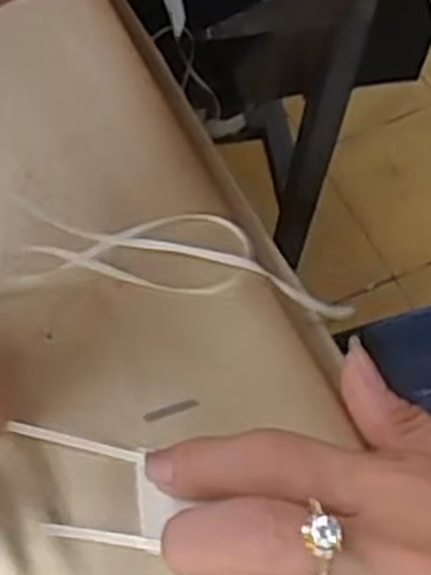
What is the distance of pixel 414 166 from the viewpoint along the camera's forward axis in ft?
3.874

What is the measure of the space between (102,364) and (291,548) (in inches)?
3.54

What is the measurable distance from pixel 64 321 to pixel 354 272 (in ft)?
2.736

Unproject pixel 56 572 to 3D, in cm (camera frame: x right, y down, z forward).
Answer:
(-4.5, 7.9, 25.6)

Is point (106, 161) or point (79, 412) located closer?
point (79, 412)

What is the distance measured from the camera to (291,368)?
28.1 centimetres

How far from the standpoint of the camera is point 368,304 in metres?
1.061

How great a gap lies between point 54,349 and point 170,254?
0.157ft

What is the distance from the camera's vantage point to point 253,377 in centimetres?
27.9

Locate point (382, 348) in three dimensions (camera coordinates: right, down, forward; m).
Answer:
(0.079, 0.028, 0.450)

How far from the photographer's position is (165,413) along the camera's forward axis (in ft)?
0.897

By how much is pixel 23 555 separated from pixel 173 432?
2.14 inches

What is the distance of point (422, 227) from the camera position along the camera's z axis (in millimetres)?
1136

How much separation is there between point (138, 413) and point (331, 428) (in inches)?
2.23

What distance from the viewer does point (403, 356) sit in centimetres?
44.2

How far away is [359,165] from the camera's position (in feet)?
3.864

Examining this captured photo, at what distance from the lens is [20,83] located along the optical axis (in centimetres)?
31.3

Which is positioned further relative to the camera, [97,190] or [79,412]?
[97,190]

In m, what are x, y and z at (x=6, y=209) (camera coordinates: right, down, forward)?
(-0.071, -0.026, 0.297)

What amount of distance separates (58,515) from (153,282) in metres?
0.076
